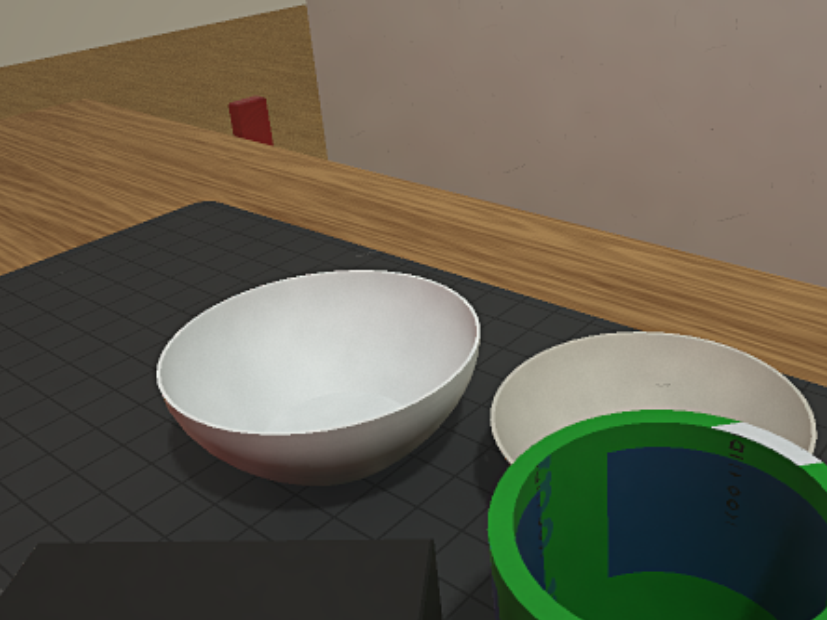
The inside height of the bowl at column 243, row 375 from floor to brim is 4.0 centimeters.
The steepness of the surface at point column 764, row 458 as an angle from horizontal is 89 degrees.
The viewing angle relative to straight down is 62 degrees.
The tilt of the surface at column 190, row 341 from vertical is 12 degrees.
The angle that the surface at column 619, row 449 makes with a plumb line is 0 degrees.
